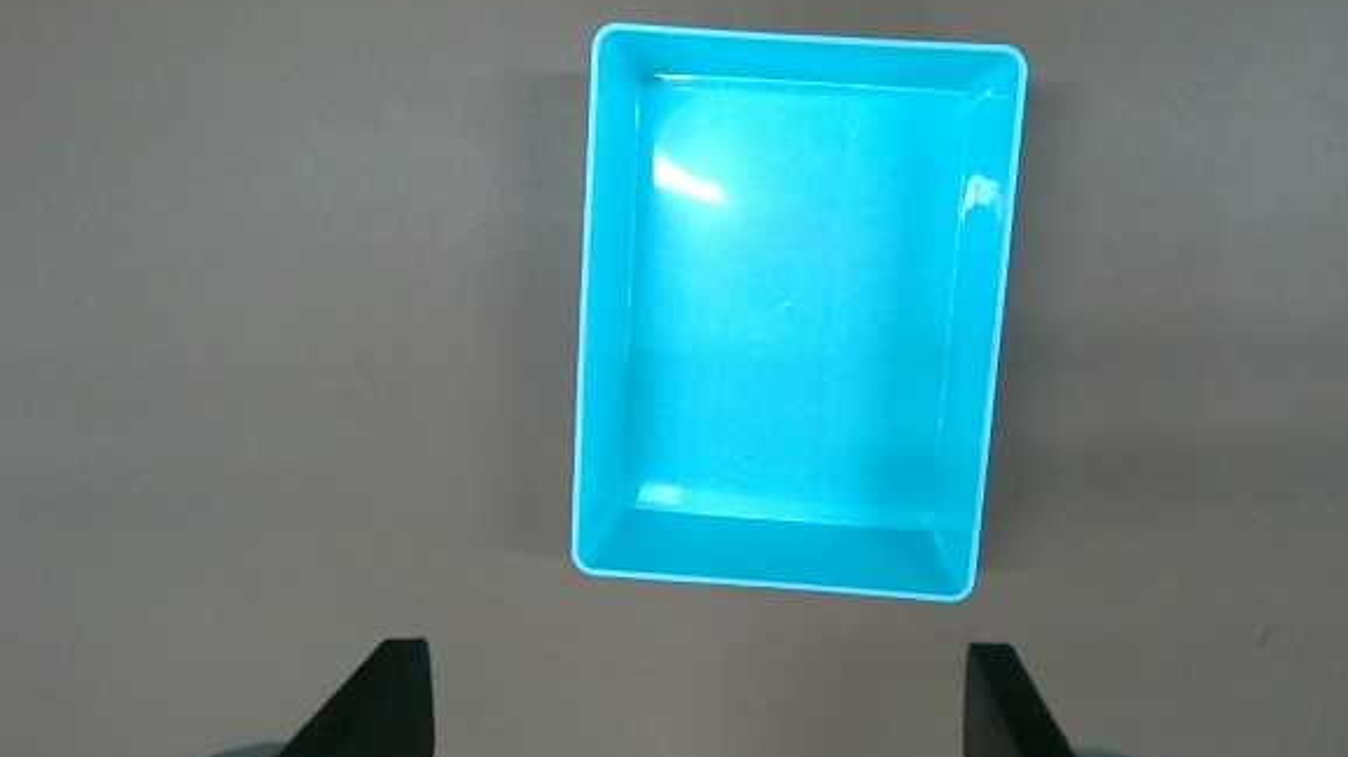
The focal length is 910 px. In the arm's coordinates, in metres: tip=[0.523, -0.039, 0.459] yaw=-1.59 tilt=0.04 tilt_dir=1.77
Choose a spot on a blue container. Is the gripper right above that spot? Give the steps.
Blue container: at (610, 295)
Going straight down, the gripper lands at: (764, 379)
Gap right in the image ≈ -0.095 m
Gap up in the image ≈ 0.060 m
Image right, in the arm's axes = (cos(yaw), sin(yaw)) = (cos(-1.59), sin(-1.59)) = (-0.019, -1.000)
Image up, in the arm's axes = (-sin(yaw), cos(yaw)) = (1.000, -0.019)
Move = gap right × image right + gap up × image up = -0.095 × (-0.019, -1.000) + 0.060 × (1.000, -0.019) = (0.062, 0.094) m
Target = tip + move = (0.523, -0.039) + (0.062, 0.094) = (0.585, 0.055) m
Distance to move = √(0.062² + 0.094²) = 0.113 m
Lined up (within 0.02 m)? 0.113 ≥ 0.02, so no
